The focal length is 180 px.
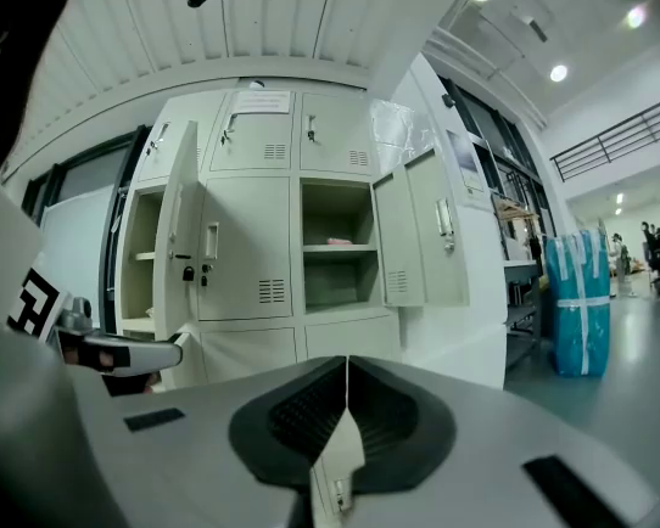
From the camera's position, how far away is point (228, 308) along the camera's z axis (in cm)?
45.8

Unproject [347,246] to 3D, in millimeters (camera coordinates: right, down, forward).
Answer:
(59, -59, 608)

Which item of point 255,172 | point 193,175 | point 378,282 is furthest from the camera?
point 378,282

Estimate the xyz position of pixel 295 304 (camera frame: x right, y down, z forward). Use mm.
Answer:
(-96, 112, 494)

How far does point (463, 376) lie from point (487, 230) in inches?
23.44

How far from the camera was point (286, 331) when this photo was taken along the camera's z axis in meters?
0.479

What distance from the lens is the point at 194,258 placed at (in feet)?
1.501

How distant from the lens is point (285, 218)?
1.715 ft

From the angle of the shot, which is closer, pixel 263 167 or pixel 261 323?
pixel 261 323

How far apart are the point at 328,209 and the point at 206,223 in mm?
489

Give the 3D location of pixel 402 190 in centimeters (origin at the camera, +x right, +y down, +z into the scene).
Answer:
(21.0, -21.8, 49.1)

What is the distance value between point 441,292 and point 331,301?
23.15 inches

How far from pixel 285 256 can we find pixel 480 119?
4.338 metres

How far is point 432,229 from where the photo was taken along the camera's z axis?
0.419 meters

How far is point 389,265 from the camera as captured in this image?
0.550 m

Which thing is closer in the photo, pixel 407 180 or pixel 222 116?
pixel 407 180

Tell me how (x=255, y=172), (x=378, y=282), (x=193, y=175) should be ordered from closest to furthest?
(x=193, y=175) → (x=255, y=172) → (x=378, y=282)

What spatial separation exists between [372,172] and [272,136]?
373mm

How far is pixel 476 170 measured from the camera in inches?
54.90

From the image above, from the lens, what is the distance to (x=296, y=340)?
0.480 m

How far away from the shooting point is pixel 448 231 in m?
0.380

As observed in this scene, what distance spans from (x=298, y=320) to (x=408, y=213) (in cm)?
42.8

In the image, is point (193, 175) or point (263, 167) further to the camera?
point (263, 167)
